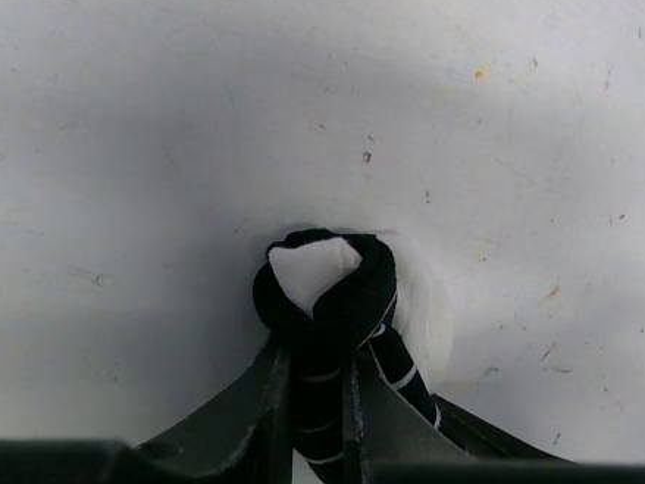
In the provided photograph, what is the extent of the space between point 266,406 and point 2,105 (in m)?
0.080

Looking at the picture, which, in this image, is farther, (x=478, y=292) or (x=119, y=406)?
(x=478, y=292)

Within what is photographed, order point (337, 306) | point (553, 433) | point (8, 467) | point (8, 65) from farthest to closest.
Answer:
point (553, 433), point (337, 306), point (8, 65), point (8, 467)

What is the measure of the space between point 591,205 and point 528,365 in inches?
2.62

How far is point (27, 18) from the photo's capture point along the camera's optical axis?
0.115m

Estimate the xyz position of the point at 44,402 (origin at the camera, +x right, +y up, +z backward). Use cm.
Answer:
(-6.7, -3.9, -13.9)

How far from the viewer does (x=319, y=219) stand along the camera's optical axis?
159 mm

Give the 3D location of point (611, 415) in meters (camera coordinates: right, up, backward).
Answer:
(0.140, -0.084, -0.266)

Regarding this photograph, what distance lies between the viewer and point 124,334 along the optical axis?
0.143m

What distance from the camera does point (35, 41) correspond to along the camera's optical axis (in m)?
0.117

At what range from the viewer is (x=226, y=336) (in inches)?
6.16

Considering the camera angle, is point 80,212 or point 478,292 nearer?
point 80,212

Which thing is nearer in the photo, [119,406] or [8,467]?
[8,467]

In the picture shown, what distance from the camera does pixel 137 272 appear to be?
140mm

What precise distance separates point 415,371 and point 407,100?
0.074 metres

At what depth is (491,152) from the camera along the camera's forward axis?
0.591 ft

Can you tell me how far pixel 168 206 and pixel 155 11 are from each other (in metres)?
0.042

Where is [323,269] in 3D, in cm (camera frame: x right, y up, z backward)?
(0.0, -0.7, -14.4)

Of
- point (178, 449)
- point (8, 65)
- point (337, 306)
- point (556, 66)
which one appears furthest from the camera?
point (556, 66)

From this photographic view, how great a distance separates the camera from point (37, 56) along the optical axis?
118 mm

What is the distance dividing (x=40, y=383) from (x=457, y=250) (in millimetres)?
125

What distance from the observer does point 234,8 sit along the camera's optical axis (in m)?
0.133

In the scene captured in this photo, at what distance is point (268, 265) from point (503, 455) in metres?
0.085
